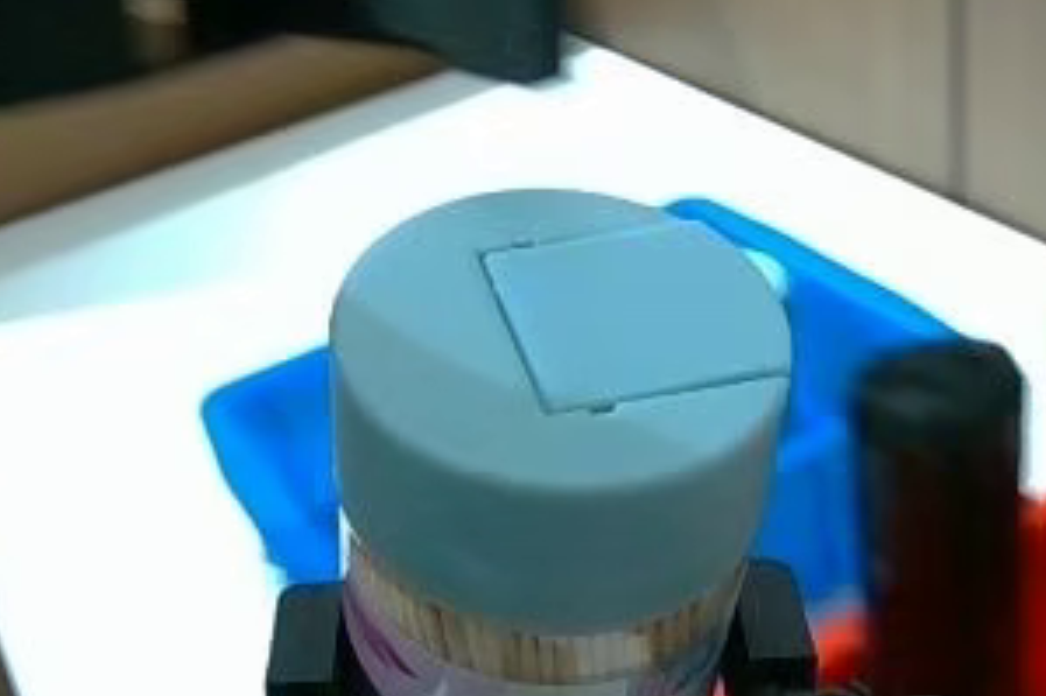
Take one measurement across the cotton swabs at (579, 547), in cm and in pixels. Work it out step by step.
Physical size: about 4.2 cm
Edges: (341, 547), (753, 547)
Apparent size = 753 - 341 = 412 px
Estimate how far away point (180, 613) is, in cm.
51.7
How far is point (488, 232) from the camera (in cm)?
14.6
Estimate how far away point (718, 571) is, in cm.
13.6
